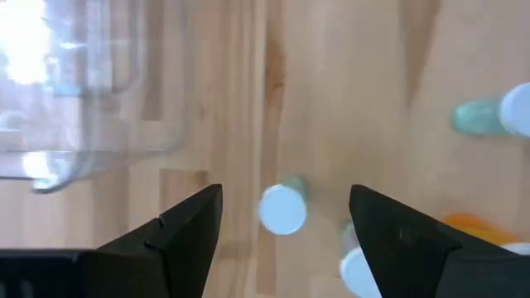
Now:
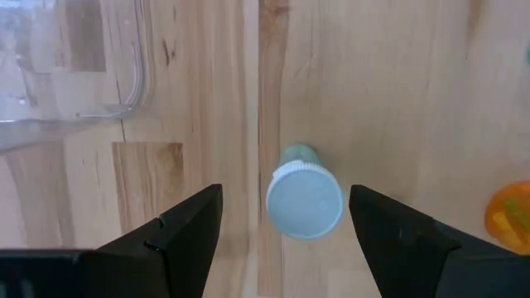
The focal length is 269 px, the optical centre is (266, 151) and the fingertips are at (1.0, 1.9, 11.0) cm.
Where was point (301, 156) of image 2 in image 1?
[291, 183]
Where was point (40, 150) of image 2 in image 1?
[113, 173]
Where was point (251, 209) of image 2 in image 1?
[253, 223]
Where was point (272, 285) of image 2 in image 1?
[268, 286]
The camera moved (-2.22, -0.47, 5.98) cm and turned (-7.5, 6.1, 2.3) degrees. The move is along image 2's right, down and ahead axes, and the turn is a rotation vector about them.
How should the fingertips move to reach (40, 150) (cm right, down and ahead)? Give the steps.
Same point in image 1: (113, 173)
Lens distortion: small
Without the rotation = (113, 173) rotated by (7.5, -6.1, -2.3) degrees = (74, 145)
Parallax in x = 74 - 40 = 34 px
Pixels from centre = 74 - 266 = -192 px
Depth = (focal length * move right - pixels from centre * move ahead) / parallax = (269 * (-2.22) - (-192) * 5.98) / 34 = (-597.18 - (-1148.16)) / 34 = 550.98 / 34 = 16.2 cm
Right of the camera: about -13.8 cm
Down from the camera: about -0.1 cm
From the fingertips = (right, down, depth) - fingertips = (-13.8, -0.1, 16.2) - (1.0, 1.9, 11.0) = (-14.8, -2.0, 5.2) cm
Between the fingers? no
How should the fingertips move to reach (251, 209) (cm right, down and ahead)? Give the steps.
Same point in image 1: (253, 223)
Lens distortion: small
Without the rotation = (253, 223) rotated by (7.5, -6.1, -2.3) degrees = (227, 188)
Parallax in x = 227 - 251 = -24 px
Pixels from centre = 227 - 266 = -39 px
Depth = (focal length * move right - pixels from centre * move ahead) / parallax = (269 * (-2.22) - (-39) * 5.98) / (-24) = (-597.18 - (-233.22)) / (-24) = -363.96 / (-24) = 15.2 cm
Right of the camera = (x - centre x) * depth / focal length = (251 - 266) * 15.2 / 269 = -0.8 cm
Down from the camera = (y - centre y) * depth / focal length = (209 - 151) * 15.2 / 269 = 3.3 cm
From the fingertips = (right, down, depth) - fingertips = (-0.8, 3.3, 15.2) - (1.0, 1.9, 11.0) = (-1.8, 1.4, 4.2) cm
Between the fingers? no
